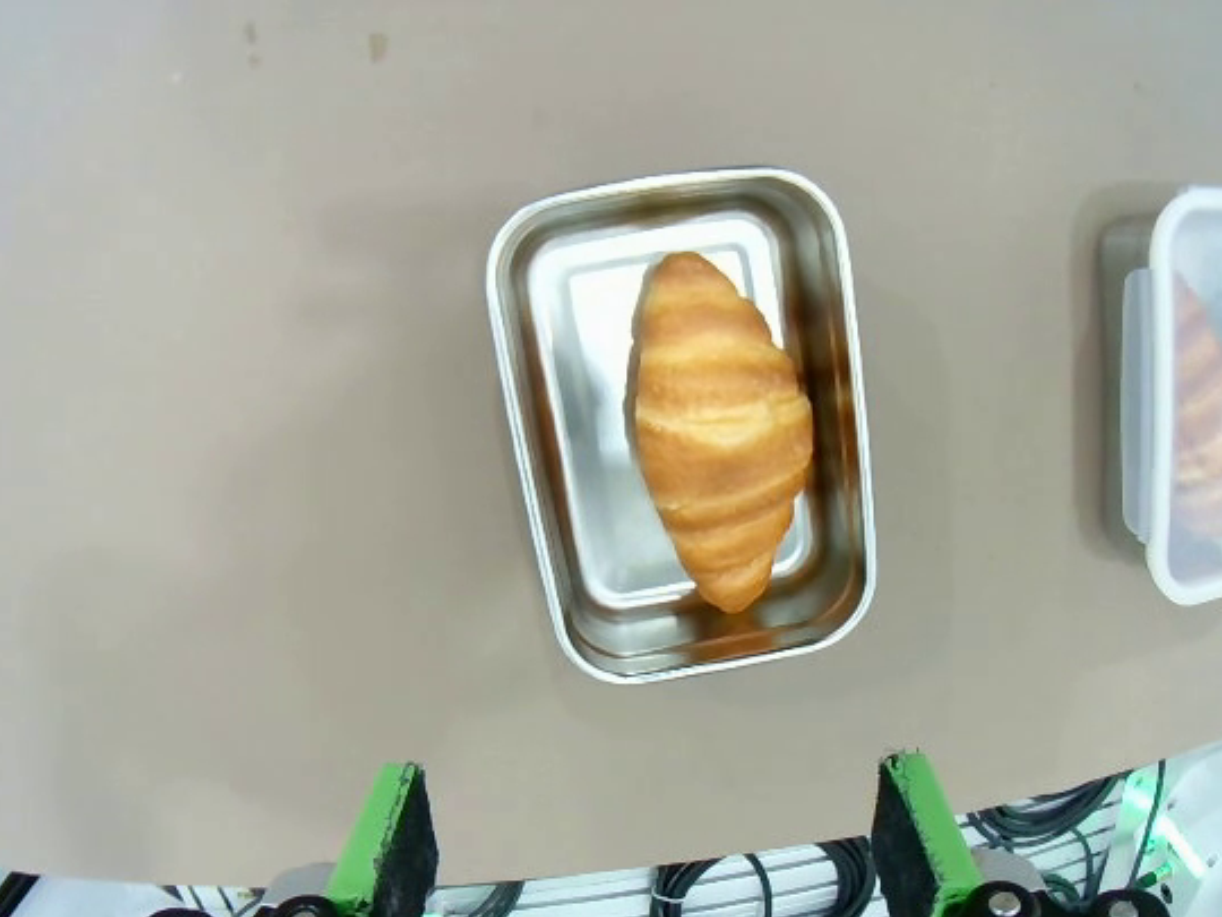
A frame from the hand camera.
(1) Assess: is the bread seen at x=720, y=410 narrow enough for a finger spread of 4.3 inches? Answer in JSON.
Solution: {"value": true}
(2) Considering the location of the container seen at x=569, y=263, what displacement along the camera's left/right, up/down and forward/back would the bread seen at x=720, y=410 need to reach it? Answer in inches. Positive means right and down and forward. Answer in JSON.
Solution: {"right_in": -2.2, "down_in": -2.6, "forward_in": 0.9}
